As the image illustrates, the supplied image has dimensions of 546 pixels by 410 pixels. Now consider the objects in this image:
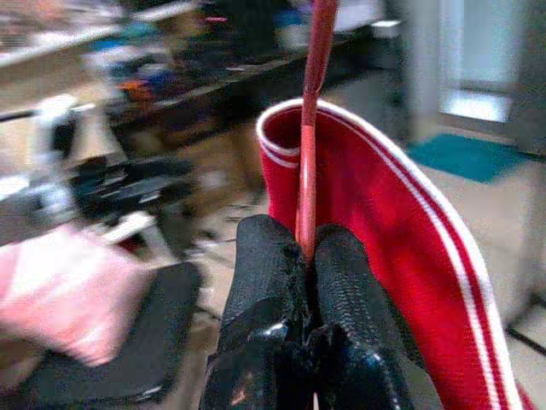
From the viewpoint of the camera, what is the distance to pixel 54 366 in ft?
2.566

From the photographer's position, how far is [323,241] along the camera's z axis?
81 mm

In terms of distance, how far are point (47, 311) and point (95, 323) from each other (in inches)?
3.73

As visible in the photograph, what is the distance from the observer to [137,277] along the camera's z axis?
88.9 cm

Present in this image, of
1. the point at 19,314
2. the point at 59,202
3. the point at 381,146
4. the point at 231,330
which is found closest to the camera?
the point at 231,330

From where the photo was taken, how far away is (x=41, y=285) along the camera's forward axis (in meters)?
0.698

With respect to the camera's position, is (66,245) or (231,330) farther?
(66,245)

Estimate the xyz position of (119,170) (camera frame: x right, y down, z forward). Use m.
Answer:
(-0.139, -0.030, 0.311)

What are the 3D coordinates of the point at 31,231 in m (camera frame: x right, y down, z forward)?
(-0.225, 0.026, 0.319)

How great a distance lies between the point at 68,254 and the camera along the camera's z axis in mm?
768

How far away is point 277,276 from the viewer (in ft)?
0.215

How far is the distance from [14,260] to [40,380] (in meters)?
0.294

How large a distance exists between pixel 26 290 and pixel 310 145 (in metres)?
0.793

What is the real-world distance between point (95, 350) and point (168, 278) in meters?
0.242

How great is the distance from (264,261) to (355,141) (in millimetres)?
63

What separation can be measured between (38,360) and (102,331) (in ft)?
0.714

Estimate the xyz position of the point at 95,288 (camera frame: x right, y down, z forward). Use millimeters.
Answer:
(-402, 192, 772)

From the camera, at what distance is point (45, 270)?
71.3cm

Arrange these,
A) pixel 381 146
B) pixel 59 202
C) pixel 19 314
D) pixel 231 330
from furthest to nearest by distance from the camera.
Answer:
pixel 19 314, pixel 59 202, pixel 381 146, pixel 231 330

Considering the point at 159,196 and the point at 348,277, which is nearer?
the point at 348,277

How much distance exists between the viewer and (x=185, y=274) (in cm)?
91.2

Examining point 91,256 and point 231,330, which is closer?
point 231,330

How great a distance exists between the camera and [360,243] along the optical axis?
0.263 feet
